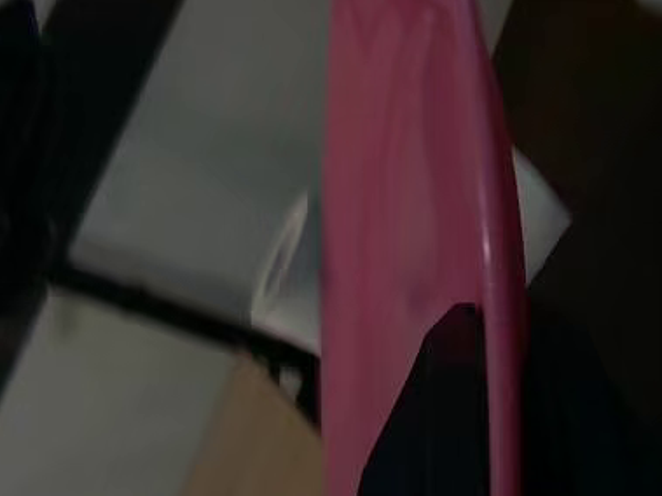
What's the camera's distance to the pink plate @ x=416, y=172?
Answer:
approx. 141 mm
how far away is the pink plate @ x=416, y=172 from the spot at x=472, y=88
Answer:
approx. 64 mm
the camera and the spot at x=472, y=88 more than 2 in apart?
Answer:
yes
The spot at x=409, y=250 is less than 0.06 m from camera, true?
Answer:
no
